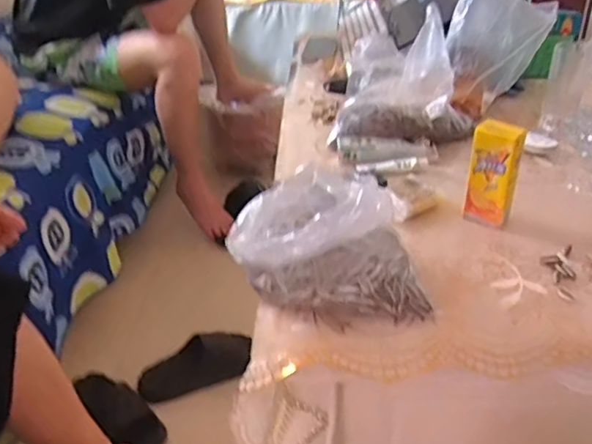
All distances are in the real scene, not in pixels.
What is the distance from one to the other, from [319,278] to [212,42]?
1468mm

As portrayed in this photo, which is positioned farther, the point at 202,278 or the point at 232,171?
the point at 232,171

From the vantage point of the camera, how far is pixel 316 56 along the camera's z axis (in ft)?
4.92

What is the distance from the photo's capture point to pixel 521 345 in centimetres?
58.7

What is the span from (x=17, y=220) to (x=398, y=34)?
3.345 ft

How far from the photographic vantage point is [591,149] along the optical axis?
91.8 cm

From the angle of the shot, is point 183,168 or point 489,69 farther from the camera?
point 183,168

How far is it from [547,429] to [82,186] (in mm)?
994

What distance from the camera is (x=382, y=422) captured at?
0.74 meters

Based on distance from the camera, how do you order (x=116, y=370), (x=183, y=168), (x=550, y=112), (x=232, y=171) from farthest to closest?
1. (x=232, y=171)
2. (x=183, y=168)
3. (x=116, y=370)
4. (x=550, y=112)

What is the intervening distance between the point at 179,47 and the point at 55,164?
41.4cm

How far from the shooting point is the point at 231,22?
239.6cm

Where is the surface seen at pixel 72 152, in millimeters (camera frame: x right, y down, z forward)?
(-475, -146, 1274)

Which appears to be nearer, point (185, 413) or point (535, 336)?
point (535, 336)

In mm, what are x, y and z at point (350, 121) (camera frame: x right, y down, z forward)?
(94, -172, 992)

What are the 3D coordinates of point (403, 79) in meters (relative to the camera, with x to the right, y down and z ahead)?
(0.201, -0.266, 1.081)

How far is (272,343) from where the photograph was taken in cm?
60.0

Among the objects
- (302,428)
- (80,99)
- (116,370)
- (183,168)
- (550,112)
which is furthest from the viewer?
(183,168)

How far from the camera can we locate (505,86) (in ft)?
3.88

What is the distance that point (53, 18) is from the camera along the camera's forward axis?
1.51m

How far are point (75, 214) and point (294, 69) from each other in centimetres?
65.9

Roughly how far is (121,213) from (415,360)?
1.05 meters

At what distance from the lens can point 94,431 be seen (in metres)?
0.91
